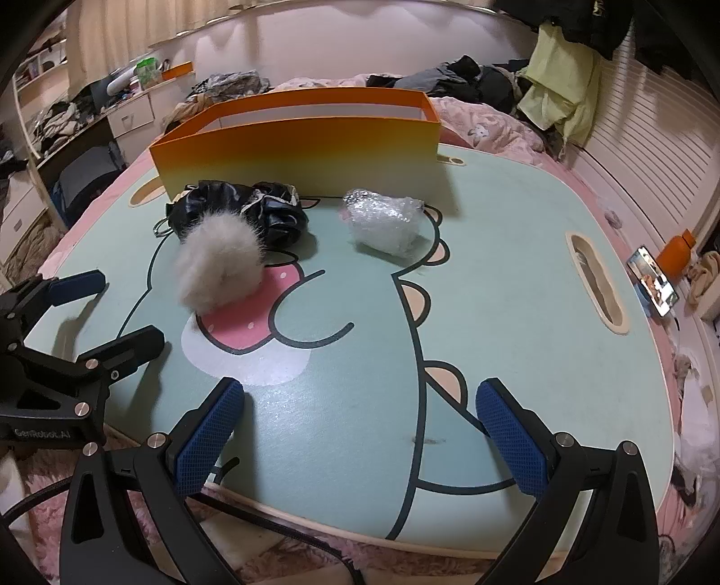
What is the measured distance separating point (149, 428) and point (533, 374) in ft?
0.629

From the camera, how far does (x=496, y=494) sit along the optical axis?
8.3 centimetres

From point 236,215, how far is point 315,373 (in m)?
0.091

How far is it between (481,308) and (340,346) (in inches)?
3.04

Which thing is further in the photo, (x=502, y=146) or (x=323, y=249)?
(x=502, y=146)

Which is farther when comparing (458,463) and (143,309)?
(143,309)

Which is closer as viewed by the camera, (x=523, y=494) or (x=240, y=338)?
(x=523, y=494)

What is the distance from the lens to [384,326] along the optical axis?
5.25 inches

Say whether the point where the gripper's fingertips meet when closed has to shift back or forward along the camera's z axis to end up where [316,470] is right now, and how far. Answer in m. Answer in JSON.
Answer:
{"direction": "back", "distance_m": 0.035}

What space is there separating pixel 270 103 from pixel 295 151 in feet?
0.435

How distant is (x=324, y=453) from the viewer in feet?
0.325

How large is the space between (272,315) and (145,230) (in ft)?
0.580

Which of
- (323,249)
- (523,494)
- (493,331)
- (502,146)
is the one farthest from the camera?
(502,146)

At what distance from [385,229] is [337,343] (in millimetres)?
66

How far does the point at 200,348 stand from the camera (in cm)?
12.6

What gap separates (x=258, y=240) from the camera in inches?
5.27

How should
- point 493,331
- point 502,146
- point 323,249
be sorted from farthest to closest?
point 502,146 > point 323,249 > point 493,331

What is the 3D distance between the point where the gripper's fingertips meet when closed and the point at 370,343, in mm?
19

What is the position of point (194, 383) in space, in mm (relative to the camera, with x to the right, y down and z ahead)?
(-80, 38, 115)

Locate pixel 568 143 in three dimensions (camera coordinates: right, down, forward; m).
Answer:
(0.734, -0.568, 0.633)

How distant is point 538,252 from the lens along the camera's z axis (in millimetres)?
170

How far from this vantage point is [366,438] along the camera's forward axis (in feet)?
0.337

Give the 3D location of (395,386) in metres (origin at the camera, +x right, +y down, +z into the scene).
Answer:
(0.016, 0.035, 0.115)

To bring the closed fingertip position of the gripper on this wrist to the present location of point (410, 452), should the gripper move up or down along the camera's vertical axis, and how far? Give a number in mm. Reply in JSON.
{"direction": "down", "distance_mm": 22}

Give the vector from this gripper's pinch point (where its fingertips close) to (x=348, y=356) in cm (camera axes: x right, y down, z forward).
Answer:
(-0.6, -1.3, -0.5)

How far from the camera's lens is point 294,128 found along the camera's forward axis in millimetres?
151

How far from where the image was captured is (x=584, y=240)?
0.181 metres
